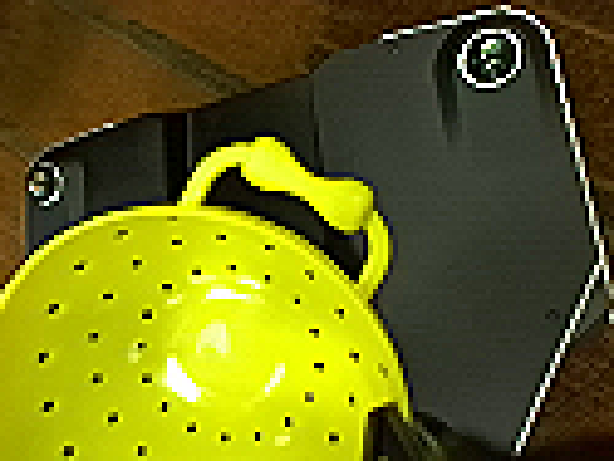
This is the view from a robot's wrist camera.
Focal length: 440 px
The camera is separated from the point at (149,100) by 87 cm.
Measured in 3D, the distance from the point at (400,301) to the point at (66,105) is 85 cm.
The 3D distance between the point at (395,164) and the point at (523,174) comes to 11 cm.
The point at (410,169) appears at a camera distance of 41 cm.
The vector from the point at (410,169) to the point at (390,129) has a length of 4 cm.
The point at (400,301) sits 40 cm from the camera.
